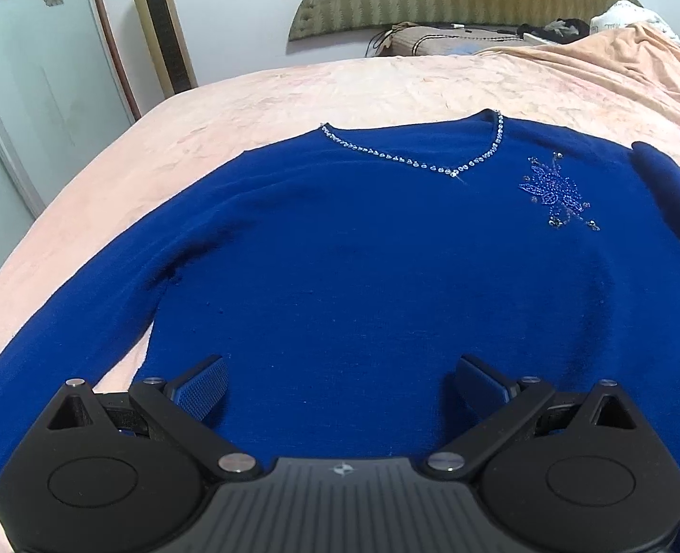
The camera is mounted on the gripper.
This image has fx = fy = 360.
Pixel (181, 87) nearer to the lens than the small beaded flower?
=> no
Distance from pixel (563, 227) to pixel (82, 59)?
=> 1466 millimeters or so.
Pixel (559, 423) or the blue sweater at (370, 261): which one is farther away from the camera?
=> The farther one is the blue sweater at (370, 261).
